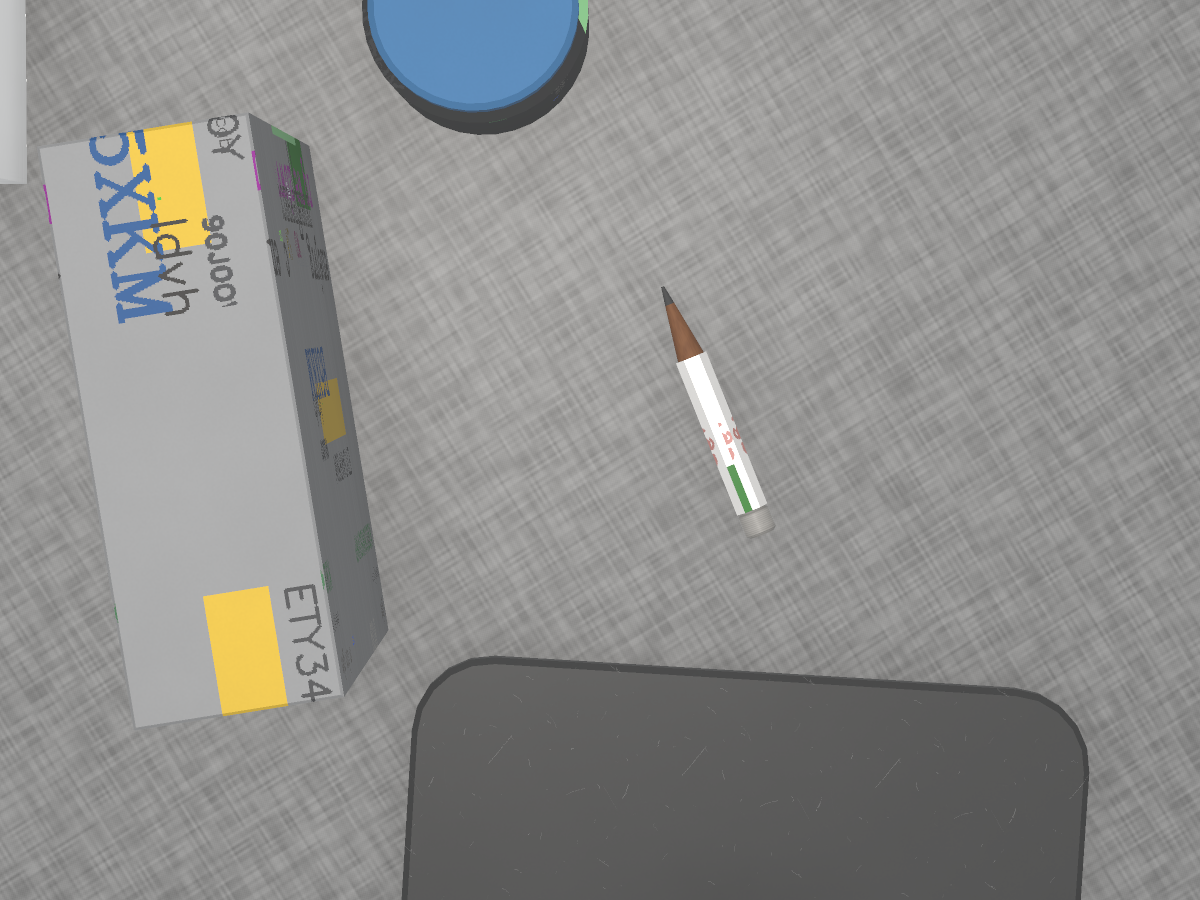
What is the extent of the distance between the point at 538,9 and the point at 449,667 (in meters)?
0.232

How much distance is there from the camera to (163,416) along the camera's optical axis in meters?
1.017

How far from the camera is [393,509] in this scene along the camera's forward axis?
1.231 m

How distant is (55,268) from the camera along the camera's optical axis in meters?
1.229

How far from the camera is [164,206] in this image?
1.015 metres

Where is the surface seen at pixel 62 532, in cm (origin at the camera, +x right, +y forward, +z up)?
(-17.5, 123.2, -2.7)

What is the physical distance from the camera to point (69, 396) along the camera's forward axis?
1.230m

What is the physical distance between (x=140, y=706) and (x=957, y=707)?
314mm

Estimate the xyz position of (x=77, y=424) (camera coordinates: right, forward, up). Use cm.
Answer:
(-17.0, 123.0, 0.8)

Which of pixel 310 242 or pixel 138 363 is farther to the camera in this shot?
pixel 310 242

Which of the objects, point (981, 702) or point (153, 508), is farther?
point (981, 702)

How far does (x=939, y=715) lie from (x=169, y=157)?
348mm

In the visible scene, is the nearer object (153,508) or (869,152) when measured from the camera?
(153,508)

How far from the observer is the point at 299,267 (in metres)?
1.105

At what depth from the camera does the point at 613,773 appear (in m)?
1.225

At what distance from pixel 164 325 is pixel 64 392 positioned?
22.2cm

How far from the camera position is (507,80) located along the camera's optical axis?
1120 millimetres
